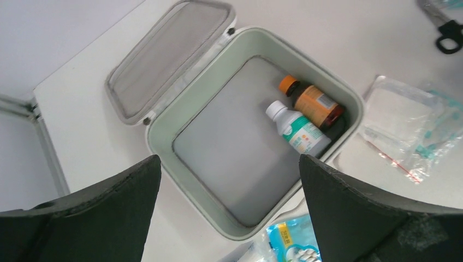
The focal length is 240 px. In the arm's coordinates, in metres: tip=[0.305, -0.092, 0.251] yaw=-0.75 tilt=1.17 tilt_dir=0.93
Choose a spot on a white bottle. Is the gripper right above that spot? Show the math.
White bottle: pixel (297, 131)
Where the gripper would land: (269, 183)
Gap right in the image ≈ 0.048 m
Gap up in the image ≈ 0.068 m
Image right, in the arm's axes = (cos(yaw), sin(yaw)) = (cos(-0.75), sin(-0.75)) = (0.732, -0.682)
Image up, in the arm's axes = (-sin(yaw), cos(yaw)) = (0.682, 0.732)
Move = gap right · image right + gap up · image up = 0.048 · (0.732, -0.682) + 0.068 · (0.682, 0.732) = (0.082, 0.017) m
Goal = tip + move = (0.305, -0.092) + (0.082, 0.017) = (0.387, -0.075) m
Length of the move = √(0.082² + 0.017²) = 0.084 m
Lined up (within 0.02 m)? 0.084 ≥ 0.02, so no
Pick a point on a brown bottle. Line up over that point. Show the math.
Brown bottle: pixel (314, 103)
Where the gripper would land: (269, 183)
Gap right in the image ≈ 0.073 m
Gap up in the image ≈ 0.106 m
Image right, in the arm's axes = (cos(yaw), sin(yaw)) = (cos(-0.75), sin(-0.75)) = (0.732, -0.682)
Image up, in the arm's axes = (-sin(yaw), cos(yaw)) = (0.682, 0.732)
Move = gap right · image right + gap up · image up = 0.073 · (0.732, -0.682) + 0.106 · (0.682, 0.732) = (0.126, 0.028) m
Goal = tip + move = (0.305, -0.092) + (0.126, 0.028) = (0.431, -0.064) m
Length of the move = √(0.126² + 0.028²) = 0.129 m
Already lined up (within 0.02 m)? 0.129 ≥ 0.02, so no
